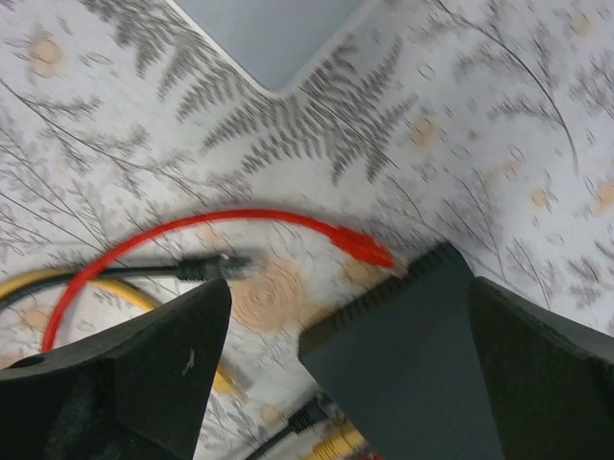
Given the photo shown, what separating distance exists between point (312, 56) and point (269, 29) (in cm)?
2.2

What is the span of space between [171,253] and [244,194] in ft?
0.164

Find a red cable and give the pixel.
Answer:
[227,217]

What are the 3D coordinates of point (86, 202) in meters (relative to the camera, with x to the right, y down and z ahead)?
(-0.108, -0.013, 0.217)

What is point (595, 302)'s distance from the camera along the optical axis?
0.779 feet

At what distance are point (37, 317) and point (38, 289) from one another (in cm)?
1.8

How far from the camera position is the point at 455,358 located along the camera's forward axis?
0.709ft

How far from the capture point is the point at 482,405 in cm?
22.4

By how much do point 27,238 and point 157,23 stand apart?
0.124m

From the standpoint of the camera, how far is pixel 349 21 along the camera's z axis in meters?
0.192

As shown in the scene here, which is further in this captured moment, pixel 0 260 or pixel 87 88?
pixel 0 260

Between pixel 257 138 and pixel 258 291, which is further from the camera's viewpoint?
pixel 258 291

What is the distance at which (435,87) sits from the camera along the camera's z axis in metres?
0.203

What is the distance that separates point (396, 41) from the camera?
0.197 metres

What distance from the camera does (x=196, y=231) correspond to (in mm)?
221

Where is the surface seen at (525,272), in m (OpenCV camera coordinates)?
(0.128, 0.025, 0.231)

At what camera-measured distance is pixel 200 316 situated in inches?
4.86

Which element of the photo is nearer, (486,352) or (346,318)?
(486,352)
